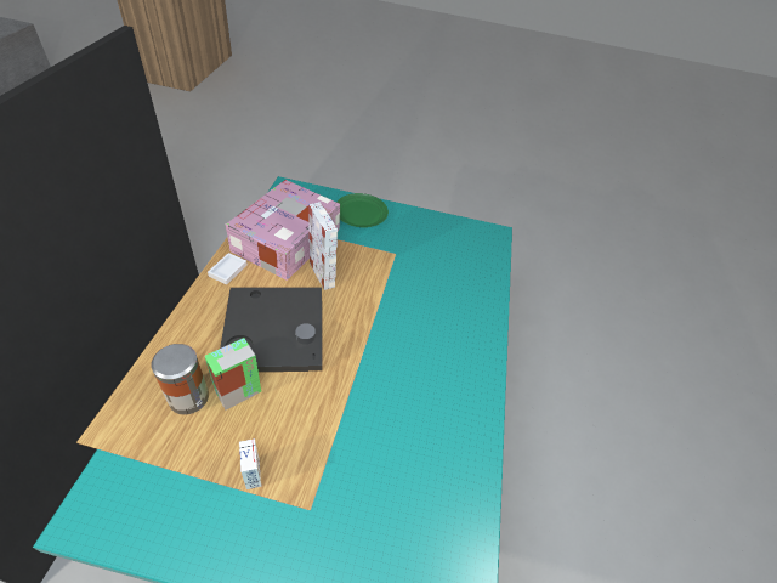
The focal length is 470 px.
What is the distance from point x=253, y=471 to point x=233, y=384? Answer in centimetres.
15.3 cm
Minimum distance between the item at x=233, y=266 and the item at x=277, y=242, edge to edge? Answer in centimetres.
1.2 cm
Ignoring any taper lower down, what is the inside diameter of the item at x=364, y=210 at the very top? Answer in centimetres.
13.5 cm
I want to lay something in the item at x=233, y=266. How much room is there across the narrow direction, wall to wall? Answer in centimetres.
4.0 cm
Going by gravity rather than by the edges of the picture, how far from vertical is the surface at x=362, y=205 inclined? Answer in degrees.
88°
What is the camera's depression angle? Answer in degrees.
47°
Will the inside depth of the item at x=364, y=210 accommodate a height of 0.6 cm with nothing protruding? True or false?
true
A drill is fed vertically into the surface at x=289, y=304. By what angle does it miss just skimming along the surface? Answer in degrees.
90°
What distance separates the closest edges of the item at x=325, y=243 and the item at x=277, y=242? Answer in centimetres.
1.0 cm
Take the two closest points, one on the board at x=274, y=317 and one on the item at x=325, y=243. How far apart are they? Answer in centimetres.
0.9 cm
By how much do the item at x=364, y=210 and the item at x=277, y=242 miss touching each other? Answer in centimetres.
2.0 cm
